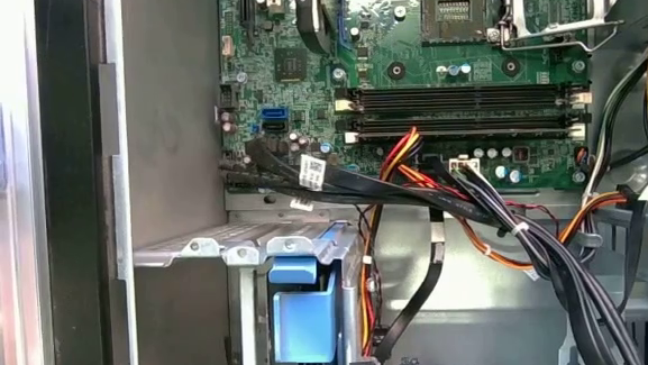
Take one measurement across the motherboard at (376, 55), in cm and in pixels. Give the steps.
Actual span ≈ 24.1 cm
Opposite edges: (220, 55), (587, 55)
Span in the image = 587 - 220 = 367 px
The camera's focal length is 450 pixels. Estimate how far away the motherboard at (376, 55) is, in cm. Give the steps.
Distance from the camera = focal length × actual span / span in the image = 450 × 24.1 / 367 = 29.6 cm
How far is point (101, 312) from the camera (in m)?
0.15
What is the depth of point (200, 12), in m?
0.28
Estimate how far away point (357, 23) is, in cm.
29.5
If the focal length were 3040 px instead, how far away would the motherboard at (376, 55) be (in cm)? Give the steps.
Distance from the camera = focal length × actual span / span in the image = 3040 × 24.1 / 367 = 199.6 cm
